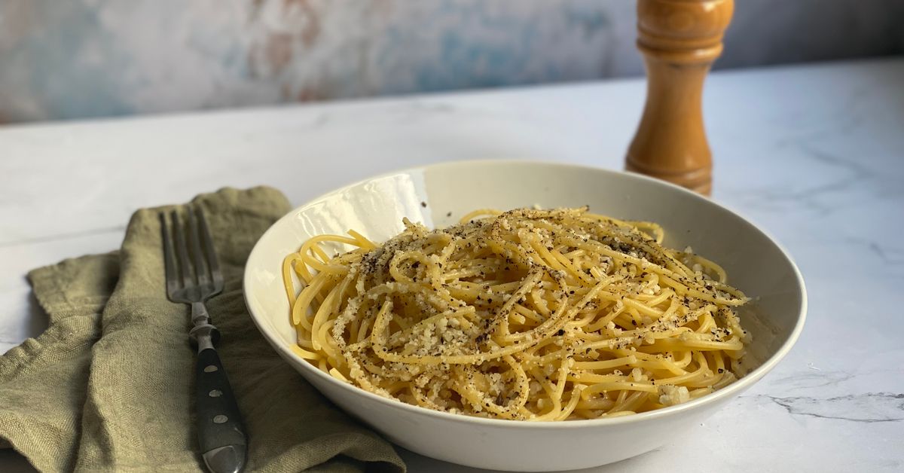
Can u tell how long the spaghetti is
Measure in cm. Number only. -> 18.2
I'd like to know the width of the fork tine at x=211, y=252. Measure in cm. Number only. -> 0.4
In the actual world, the fork tine at x=211, y=252 is how far from the bowl rim at x=536, y=426 (cm)? Number only. -> 22.8
How much does the bowl rim measure along its longest side (cm)? Number only. -> 19.7
closer one? the fork tine at x=211, y=252 / the spaghetti -> spaghetti
